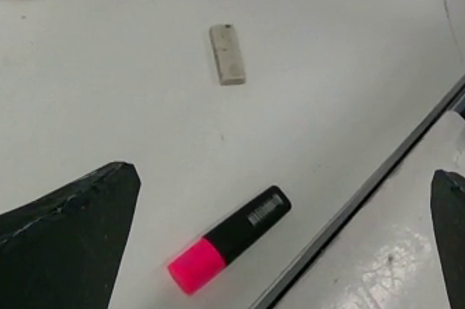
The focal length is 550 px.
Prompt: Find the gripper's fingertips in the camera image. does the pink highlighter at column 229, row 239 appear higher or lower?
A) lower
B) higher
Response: A) lower

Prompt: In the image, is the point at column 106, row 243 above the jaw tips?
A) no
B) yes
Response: A) no

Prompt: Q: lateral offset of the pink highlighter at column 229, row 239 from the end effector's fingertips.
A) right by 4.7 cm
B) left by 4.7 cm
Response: B) left by 4.7 cm

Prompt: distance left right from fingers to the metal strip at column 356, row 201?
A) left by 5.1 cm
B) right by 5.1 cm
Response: B) right by 5.1 cm

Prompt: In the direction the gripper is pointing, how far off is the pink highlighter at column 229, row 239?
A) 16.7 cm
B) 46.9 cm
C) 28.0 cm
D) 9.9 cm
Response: D) 9.9 cm

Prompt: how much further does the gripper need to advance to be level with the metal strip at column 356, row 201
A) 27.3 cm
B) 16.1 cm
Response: B) 16.1 cm

